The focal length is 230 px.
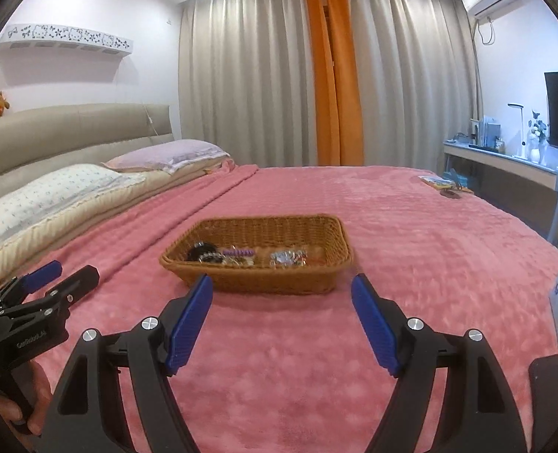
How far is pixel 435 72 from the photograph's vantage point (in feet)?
4.621

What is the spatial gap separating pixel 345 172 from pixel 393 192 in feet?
1.591

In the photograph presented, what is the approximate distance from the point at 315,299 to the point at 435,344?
0.813 feet

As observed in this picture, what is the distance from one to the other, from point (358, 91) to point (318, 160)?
2.524ft

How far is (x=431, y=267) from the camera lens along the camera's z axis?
1.068 ft

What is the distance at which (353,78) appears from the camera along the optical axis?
1.655 metres

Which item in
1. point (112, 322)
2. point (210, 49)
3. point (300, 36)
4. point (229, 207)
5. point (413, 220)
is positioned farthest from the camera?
point (210, 49)

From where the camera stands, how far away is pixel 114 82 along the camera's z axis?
1.088 metres

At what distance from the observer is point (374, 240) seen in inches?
17.35

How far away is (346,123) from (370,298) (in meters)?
2.022

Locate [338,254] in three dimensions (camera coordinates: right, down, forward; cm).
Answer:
(8.7, 4.2, 33.0)

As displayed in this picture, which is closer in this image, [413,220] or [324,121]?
[413,220]

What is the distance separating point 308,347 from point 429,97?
2.305 meters

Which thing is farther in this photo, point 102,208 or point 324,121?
point 324,121

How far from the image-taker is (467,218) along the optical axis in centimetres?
49.5

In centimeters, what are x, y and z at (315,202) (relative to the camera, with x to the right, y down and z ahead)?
(11.6, -7.5, 71.3)

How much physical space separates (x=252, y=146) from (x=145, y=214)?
61.37 inches

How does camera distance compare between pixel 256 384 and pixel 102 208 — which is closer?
pixel 256 384

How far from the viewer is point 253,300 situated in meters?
0.311

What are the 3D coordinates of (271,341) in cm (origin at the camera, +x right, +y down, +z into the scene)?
(-1.0, 13.2, 23.8)

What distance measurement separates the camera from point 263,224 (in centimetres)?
44.7

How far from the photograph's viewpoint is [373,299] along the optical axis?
3.76 inches

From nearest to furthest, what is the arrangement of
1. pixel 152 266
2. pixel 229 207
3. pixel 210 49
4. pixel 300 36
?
pixel 152 266 < pixel 229 207 < pixel 300 36 < pixel 210 49
